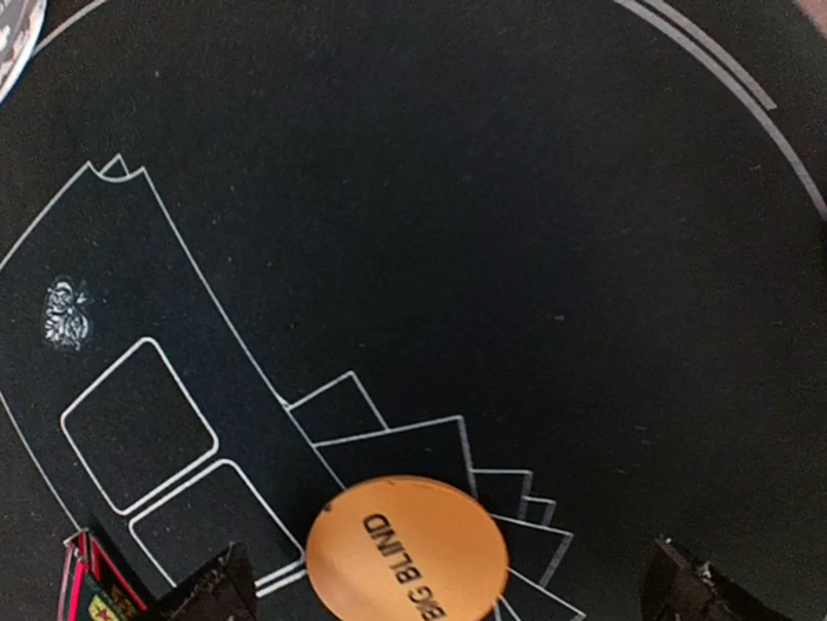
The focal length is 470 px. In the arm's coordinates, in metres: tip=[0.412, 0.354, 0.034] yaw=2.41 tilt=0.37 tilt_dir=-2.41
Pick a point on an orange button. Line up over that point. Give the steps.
Orange button: pixel (407, 556)
Where the gripper would land: (452, 555)
Offset right in the image ≈ -0.011 m
Offset up in the image ≈ 0.000 m
Image right, in the arm's axes = (cos(yaw), sin(yaw)) = (cos(2.41), sin(2.41)) = (-0.744, 0.668)
Image up, in the arm's axes = (-sin(yaw), cos(yaw)) = (-0.668, -0.744)
Move = offset right * image right + offset up * image up = -0.011 * (-0.744, 0.668) + 0.000 * (-0.668, -0.744) = (0.008, -0.007) m
Goal = tip + move = (0.412, 0.354) + (0.008, -0.007) = (0.420, 0.347) m
Distance to move = sqrt(0.008^2 + (-0.007)^2) = 0.011 m
Already lined up (within 0.02 m)? 0.011 < 0.02, so yes
